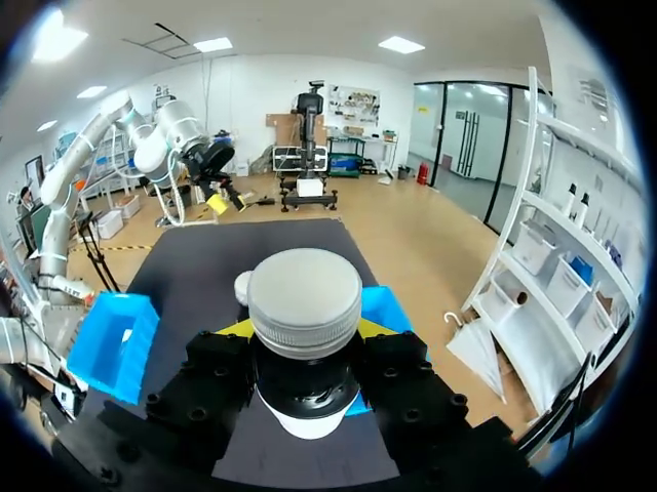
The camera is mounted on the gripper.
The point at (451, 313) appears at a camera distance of 4.4 ft.
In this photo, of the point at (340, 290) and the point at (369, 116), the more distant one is the point at (369, 116).
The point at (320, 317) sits 0.2 ft from the camera.
